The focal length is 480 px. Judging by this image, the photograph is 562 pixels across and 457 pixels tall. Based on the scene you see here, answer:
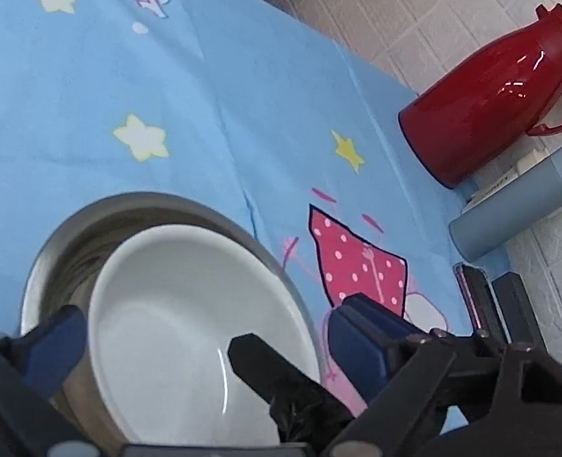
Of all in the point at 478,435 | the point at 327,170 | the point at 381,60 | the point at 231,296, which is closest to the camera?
the point at 478,435

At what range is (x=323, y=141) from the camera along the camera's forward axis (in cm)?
45.4

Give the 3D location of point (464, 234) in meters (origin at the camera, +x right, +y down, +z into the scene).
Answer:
(0.222, 0.009, 0.551)

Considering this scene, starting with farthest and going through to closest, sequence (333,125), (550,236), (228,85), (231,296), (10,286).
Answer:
(550,236)
(333,125)
(228,85)
(231,296)
(10,286)

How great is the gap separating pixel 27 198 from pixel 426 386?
0.200 meters

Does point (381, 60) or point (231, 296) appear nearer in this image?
point (231, 296)

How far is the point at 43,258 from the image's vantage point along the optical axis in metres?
0.158

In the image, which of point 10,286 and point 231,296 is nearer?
point 10,286

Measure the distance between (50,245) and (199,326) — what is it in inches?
3.72

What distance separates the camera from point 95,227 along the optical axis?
0.183m

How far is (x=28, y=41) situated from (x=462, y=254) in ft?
1.656

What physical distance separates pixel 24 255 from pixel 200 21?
0.301 m

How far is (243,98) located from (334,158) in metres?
0.107

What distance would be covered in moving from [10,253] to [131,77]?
16.5 cm

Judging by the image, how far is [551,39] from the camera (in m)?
0.509

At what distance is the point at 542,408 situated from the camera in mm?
70

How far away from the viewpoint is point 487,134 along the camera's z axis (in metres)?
0.583

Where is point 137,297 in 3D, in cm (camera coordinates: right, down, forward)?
(-6.6, 3.3, 21.6)

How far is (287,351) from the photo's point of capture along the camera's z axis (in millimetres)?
227

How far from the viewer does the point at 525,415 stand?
0.224 ft

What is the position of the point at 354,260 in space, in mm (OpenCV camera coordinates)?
(59, 26, 379)

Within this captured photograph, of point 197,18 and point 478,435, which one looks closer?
point 478,435

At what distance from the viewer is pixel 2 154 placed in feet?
0.689
